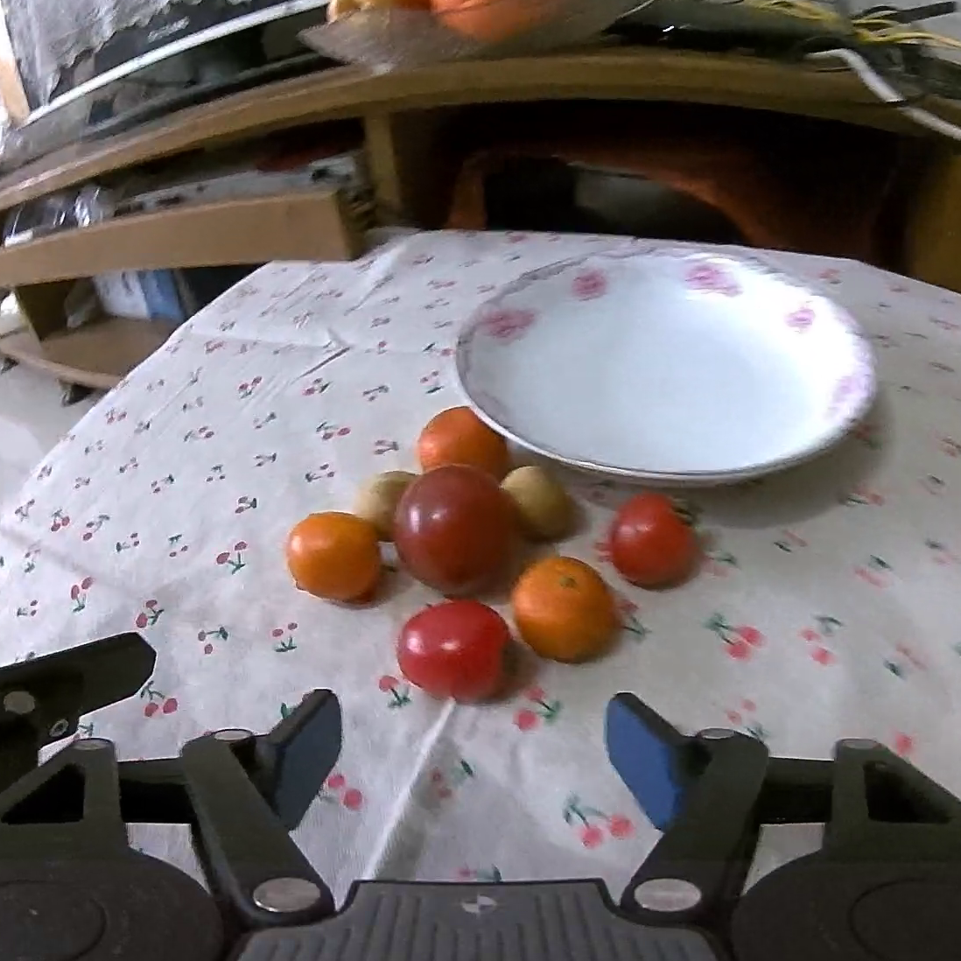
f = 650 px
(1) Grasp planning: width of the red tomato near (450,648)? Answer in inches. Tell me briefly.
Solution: The span of the red tomato near (450,648) from edge to edge is 1.3 inches.
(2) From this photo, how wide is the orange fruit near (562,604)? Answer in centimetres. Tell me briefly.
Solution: The orange fruit near (562,604) is approximately 3.1 centimetres in width.
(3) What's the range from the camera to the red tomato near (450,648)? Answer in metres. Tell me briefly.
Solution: The depth of the red tomato near (450,648) is 0.187 metres.
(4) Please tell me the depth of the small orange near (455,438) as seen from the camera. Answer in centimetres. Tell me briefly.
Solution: The small orange near (455,438) appears at a camera distance of 24.8 centimetres.
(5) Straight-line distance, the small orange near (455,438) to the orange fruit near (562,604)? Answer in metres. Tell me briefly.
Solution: Straight-line distance, the small orange near (455,438) to the orange fruit near (562,604): 0.087 metres.
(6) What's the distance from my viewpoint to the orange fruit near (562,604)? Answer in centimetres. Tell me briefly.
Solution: From where the picture was taken, the orange fruit near (562,604) is about 19.4 centimetres away.
